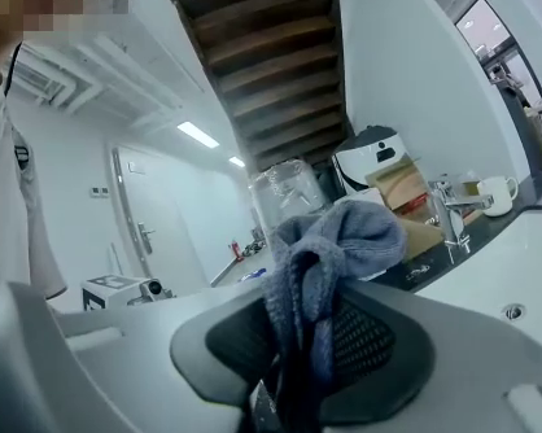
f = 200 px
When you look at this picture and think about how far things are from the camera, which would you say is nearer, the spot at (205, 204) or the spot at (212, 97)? the spot at (212, 97)
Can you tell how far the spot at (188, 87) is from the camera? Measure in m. 1.99 meters
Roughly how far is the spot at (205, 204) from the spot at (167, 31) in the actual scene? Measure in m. 2.88 meters
